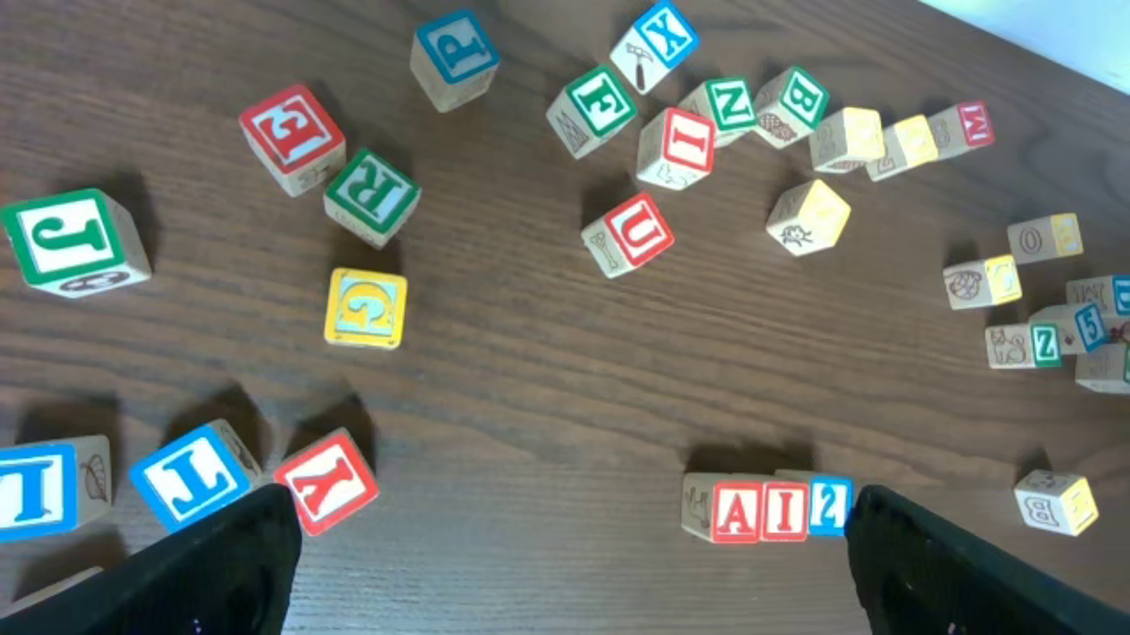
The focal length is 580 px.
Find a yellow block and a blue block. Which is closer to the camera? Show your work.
Yellow block: at (366, 306), depth ≈ 23.6 cm
Blue block: at (189, 478), depth ≈ 20.8 cm
Comparison: 20.8 < 23.6
Closer: blue block
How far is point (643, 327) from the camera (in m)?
0.314
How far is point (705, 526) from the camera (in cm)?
28.9
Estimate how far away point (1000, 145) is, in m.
0.439
